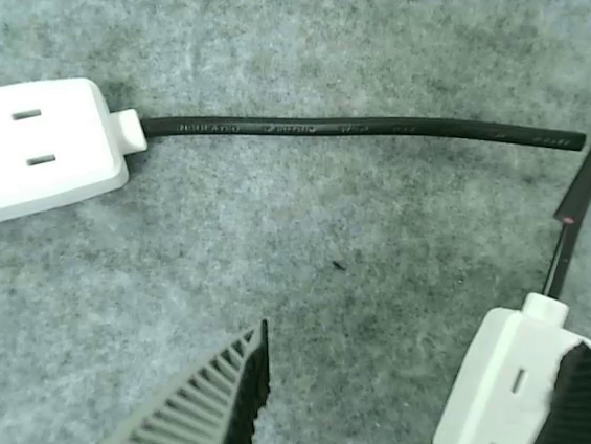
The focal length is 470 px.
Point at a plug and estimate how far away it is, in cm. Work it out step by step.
Pixel: (58, 147)
Edge pixels: (46, 81), (69, 203)
Apparent size = √((69 - 46)² + (203 - 81)²) = 124 px
True size ≈ 3.2 cm
Distance from the camera = focal length · true size / apparent size = 470 · 3.2 / 124 = 12.1 cm
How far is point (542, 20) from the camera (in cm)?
15.7
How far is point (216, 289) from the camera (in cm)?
14.4
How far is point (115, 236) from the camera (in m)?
0.141
